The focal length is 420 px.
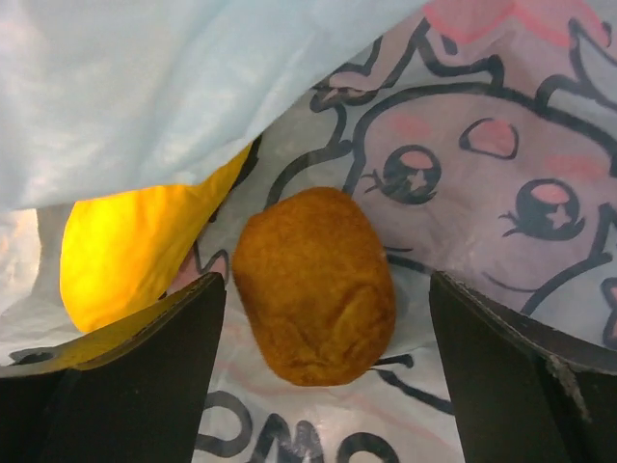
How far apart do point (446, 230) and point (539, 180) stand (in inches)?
1.47

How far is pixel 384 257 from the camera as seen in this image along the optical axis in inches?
6.05

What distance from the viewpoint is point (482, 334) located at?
97 mm

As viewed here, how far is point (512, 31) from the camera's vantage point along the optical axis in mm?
146

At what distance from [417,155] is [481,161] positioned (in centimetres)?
2.4

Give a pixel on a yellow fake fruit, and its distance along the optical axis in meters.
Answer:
[131, 242], 0.153 meters

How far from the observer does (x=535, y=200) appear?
14.8cm

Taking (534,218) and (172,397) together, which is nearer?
(172,397)

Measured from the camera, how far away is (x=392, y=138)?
0.527 feet

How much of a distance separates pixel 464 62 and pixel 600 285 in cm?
9.5

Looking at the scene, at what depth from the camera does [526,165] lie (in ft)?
0.48

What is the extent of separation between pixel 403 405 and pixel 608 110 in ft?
0.44

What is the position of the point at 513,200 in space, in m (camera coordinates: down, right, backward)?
(-0.012, 0.076, -0.150)

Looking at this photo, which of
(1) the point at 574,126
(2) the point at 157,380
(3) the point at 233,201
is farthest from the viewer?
(3) the point at 233,201

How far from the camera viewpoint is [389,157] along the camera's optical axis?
161mm

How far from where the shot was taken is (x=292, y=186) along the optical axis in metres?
0.17

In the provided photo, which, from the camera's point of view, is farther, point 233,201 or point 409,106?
point 233,201

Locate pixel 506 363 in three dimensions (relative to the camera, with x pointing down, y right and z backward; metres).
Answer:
(0.027, 0.041, -0.084)

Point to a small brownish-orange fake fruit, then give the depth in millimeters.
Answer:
(314, 284), 146 millimeters
